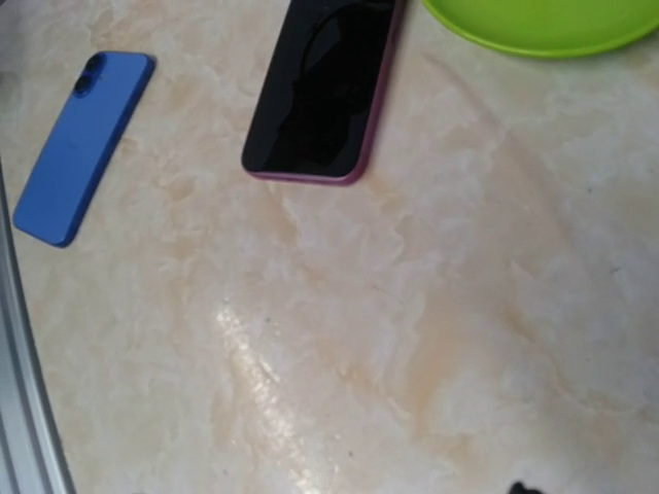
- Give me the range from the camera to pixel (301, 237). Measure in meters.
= 0.261
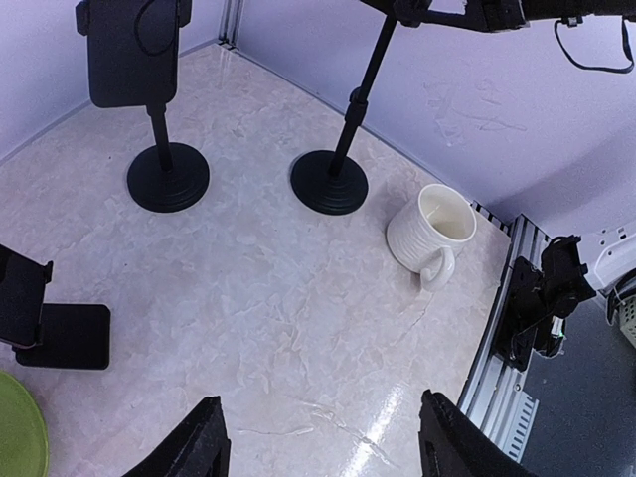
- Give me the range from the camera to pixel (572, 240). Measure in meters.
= 0.388
